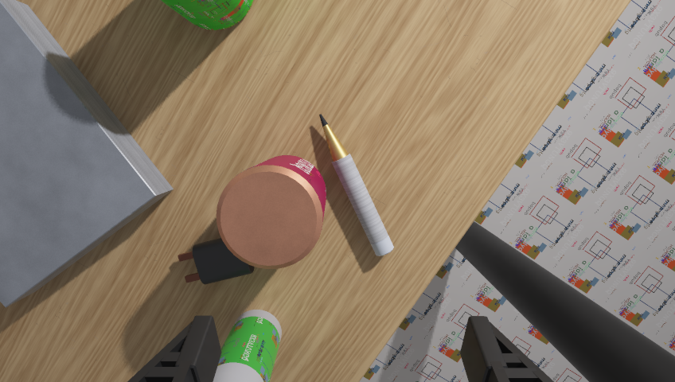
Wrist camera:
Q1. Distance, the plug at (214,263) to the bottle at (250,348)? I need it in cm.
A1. 9 centimetres.

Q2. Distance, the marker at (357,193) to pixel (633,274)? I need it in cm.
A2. 134 centimetres.

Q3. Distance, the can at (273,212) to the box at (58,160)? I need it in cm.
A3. 21 centimetres.

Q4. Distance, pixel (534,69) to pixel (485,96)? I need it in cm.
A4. 5 centimetres.

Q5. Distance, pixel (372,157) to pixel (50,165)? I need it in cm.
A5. 28 centimetres.

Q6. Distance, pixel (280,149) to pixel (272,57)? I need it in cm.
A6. 8 centimetres.

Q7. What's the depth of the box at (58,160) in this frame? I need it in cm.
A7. 34 centimetres.

